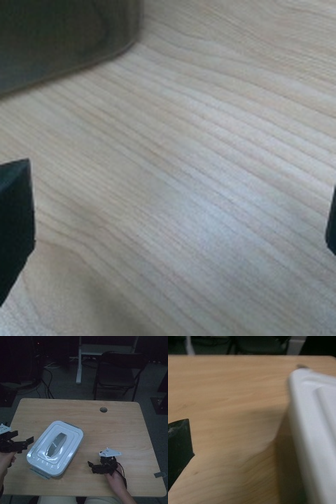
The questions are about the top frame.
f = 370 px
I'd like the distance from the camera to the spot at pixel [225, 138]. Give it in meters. Somewhere near 0.153 m.
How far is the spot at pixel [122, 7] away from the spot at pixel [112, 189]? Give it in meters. Estimated: 0.079 m.
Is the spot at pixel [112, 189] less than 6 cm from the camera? No.
